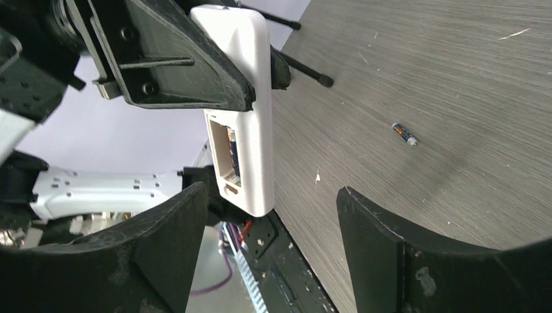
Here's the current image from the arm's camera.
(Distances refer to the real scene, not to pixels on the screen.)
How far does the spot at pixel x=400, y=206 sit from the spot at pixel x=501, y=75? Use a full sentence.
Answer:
The estimated distance from the spot at pixel x=400, y=206 to the spot at pixel x=501, y=75 is 7.0 inches.
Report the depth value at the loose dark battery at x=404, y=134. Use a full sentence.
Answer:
Relative to the camera, the loose dark battery at x=404, y=134 sits at a depth of 13.8 inches.
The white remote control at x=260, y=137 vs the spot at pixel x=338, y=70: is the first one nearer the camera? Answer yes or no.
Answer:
yes
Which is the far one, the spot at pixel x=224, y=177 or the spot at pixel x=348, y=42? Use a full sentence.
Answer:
Comparing the spot at pixel x=224, y=177 with the spot at pixel x=348, y=42, the object at greater depth is the spot at pixel x=348, y=42.
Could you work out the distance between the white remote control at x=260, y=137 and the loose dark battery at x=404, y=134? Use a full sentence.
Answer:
Measured point to point, the white remote control at x=260, y=137 and the loose dark battery at x=404, y=134 are 10.2 inches apart.
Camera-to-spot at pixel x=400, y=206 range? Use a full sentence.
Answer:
In camera coordinates, the spot at pixel x=400, y=206 has a depth of 13.3 inches.
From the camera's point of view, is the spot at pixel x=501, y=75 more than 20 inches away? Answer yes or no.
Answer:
no
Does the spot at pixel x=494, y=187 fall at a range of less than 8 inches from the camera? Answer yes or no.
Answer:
no
